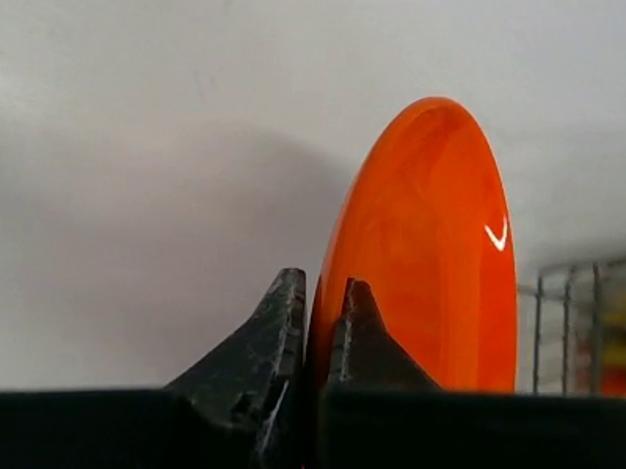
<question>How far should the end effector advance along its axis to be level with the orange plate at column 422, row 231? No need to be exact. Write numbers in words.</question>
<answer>two inches</answer>
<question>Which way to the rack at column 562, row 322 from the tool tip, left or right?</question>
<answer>right</answer>
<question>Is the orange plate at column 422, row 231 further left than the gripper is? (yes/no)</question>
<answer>no</answer>
